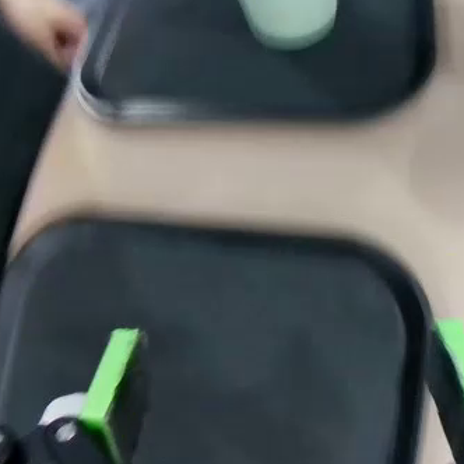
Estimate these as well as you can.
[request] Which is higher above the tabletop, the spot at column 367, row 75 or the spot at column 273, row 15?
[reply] the spot at column 273, row 15
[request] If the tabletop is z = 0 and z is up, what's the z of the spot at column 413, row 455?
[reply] 1.6 centimetres
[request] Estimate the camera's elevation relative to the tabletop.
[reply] 27.2 centimetres
